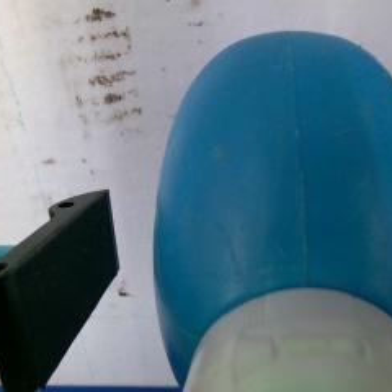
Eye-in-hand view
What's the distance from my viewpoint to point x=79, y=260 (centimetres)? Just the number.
8.6
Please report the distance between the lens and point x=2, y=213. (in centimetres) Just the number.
25.8
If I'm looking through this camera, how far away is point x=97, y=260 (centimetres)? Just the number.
9.4
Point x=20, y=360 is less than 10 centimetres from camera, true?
Yes
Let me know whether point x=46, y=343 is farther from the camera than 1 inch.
Yes
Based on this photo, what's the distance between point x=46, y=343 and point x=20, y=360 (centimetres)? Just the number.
0.6
